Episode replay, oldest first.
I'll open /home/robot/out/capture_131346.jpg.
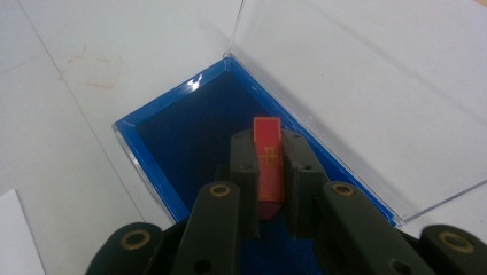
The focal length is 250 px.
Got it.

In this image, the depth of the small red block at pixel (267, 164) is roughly 8.9 cm.
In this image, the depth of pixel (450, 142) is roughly 14.9 cm.
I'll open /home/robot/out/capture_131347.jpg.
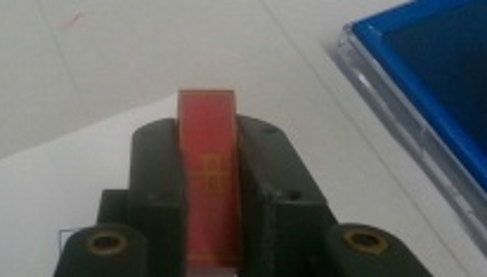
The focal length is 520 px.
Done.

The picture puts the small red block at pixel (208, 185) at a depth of 9.2 cm.
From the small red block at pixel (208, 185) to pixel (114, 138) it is 11.0 cm.
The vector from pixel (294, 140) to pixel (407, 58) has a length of 5.3 cm.
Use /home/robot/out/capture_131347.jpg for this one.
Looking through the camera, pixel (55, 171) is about 18.3 cm away.
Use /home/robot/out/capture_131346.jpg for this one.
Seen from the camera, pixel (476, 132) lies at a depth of 15.2 cm.
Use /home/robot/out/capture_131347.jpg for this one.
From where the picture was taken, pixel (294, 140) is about 19.9 cm away.
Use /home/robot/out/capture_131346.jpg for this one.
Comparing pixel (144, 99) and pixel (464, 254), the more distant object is pixel (144, 99).
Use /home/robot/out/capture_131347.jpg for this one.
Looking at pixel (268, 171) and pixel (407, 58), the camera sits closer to pixel (268, 171).
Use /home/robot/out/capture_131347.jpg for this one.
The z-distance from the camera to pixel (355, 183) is 19.3 cm.
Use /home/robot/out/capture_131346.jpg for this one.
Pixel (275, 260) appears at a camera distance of 10.9 cm.
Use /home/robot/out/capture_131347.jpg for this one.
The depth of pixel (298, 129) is 20.2 cm.
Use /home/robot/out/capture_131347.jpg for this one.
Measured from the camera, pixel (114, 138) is 19.3 cm away.
